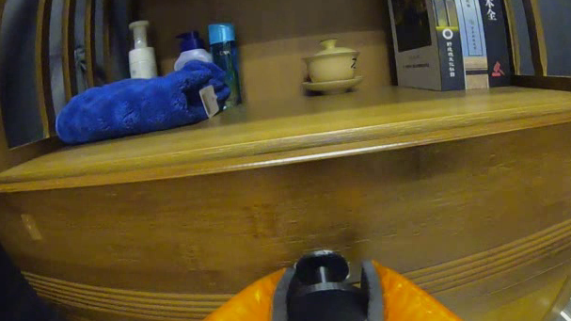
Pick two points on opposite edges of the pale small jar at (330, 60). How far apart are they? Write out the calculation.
Real span ≈ 7.4 cm
Opposite edges: (304, 60), (356, 60)
Span in the image = 356 − 304 = 52 px
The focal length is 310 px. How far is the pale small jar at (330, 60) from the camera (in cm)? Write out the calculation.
Depth = focal length × real span / span in the image = 310 × 7.4 / 52 = 44.1 cm
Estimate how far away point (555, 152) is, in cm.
17.9
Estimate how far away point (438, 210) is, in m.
0.176
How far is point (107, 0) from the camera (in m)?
0.327
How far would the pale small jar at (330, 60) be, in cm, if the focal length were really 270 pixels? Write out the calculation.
Depth = focal length × real span / span in the image = 270 × 7.4 / 52 = 38.4 cm
